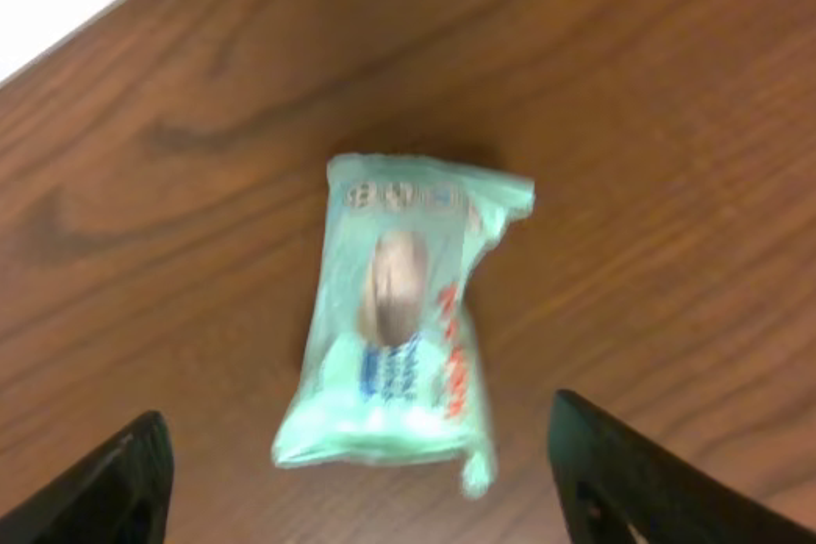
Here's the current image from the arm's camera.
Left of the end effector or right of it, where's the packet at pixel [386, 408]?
right

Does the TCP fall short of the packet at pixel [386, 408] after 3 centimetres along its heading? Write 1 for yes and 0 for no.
1

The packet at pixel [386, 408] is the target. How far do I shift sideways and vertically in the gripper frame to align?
right by 1.4 centimetres; down by 4.6 centimetres

